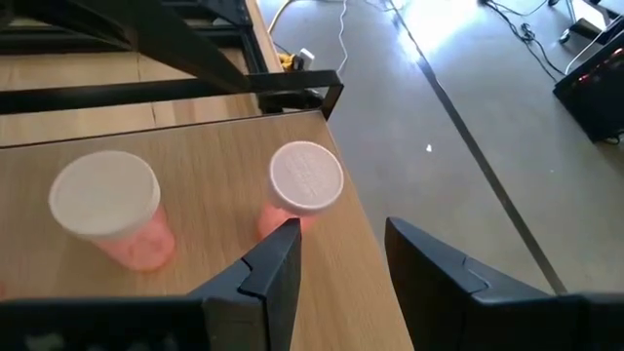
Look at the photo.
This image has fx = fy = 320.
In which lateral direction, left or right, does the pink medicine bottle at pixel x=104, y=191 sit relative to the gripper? Left.
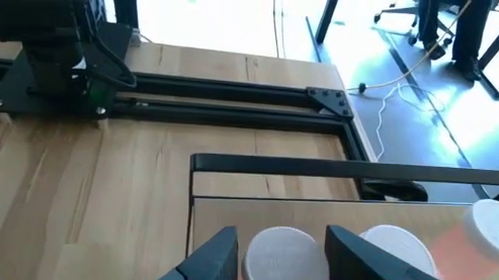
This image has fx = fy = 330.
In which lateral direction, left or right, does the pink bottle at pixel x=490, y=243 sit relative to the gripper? Right.
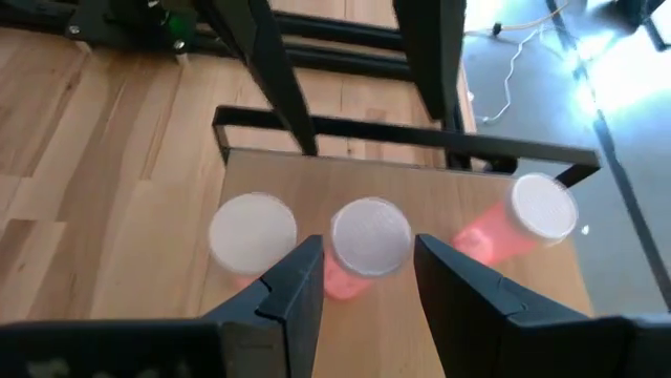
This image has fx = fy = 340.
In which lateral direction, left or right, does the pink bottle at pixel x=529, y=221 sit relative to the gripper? Right.
